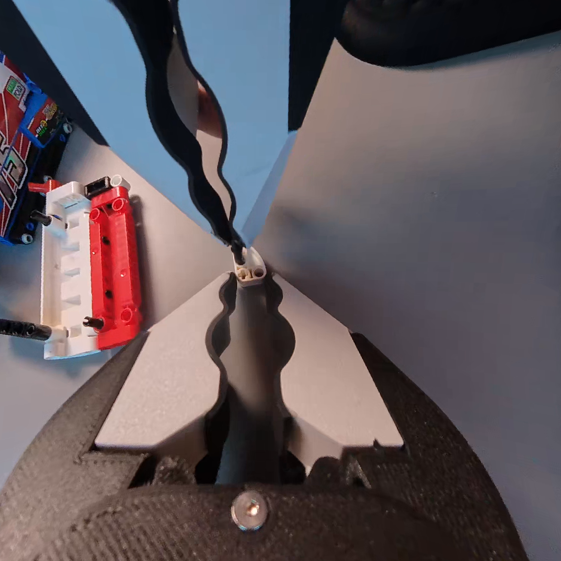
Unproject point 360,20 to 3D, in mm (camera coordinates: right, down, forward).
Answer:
(46, -157, 204)

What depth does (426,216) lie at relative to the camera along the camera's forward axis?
0.560ft

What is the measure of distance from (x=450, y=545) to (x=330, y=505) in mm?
18

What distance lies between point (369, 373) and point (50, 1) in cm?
11.7

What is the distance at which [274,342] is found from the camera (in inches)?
5.58

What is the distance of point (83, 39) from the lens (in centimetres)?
7.4

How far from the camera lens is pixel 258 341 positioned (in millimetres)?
147

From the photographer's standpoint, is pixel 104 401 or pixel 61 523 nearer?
pixel 61 523

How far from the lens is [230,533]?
1.72 inches

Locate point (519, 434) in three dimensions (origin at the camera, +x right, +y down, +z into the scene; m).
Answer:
(0.100, 0.066, 0.133)

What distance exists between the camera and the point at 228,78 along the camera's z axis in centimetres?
8.1

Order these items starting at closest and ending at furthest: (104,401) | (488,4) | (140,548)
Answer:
(140,548)
(104,401)
(488,4)

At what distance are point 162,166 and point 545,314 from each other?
0.177 meters

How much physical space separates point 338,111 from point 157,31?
13.7 centimetres

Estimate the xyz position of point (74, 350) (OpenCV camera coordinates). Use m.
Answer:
(-0.104, 0.036, 0.139)

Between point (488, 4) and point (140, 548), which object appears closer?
point (140, 548)

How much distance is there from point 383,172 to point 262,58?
4.72 inches

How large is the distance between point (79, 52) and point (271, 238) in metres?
0.108

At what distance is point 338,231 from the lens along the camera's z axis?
0.168 metres

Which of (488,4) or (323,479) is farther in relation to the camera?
(488,4)

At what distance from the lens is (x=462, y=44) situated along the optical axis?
20.4cm

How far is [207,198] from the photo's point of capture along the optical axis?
12.1cm

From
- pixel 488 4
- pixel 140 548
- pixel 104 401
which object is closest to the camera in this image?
pixel 140 548
